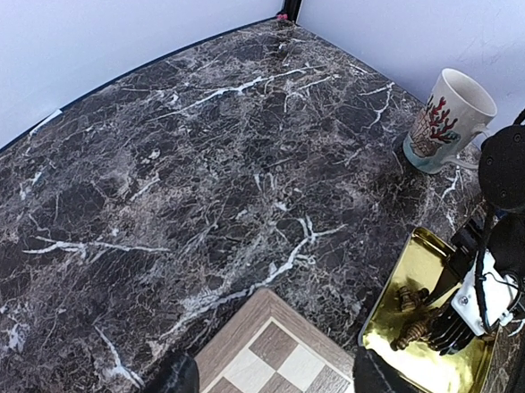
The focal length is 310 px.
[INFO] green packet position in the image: can't see any green packet
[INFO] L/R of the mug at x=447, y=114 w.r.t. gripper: right
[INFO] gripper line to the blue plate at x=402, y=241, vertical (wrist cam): not in the image
